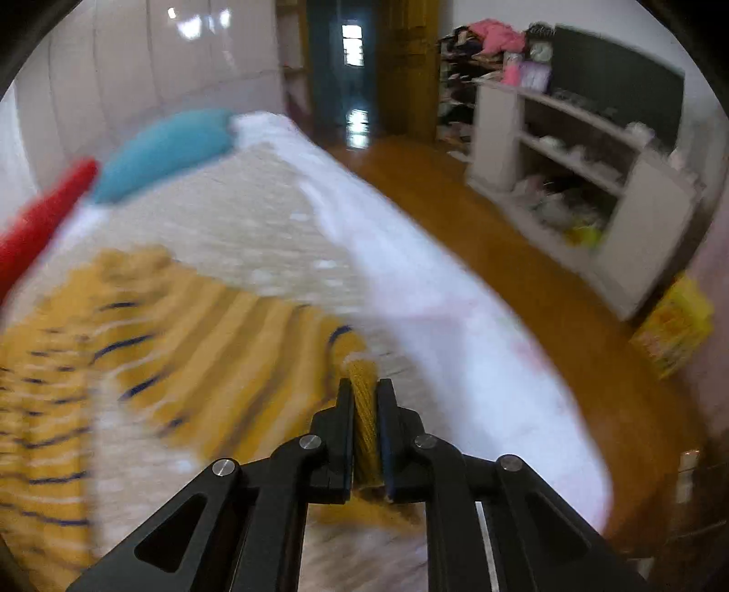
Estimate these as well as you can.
Of the pair the spot at (296, 108) and the spot at (501, 462), the one farther out is the spot at (296, 108).
Given the spot at (451, 81) and the spot at (484, 415), the farther one from the lens is the spot at (451, 81).
Measured in 3D, the distance from the spot at (501, 462) to the spot at (383, 94) is 323.6 centimeters.
Seen from the camera, the spot at (383, 94) lies further off than the spot at (331, 188) by about 194.0 centimeters.
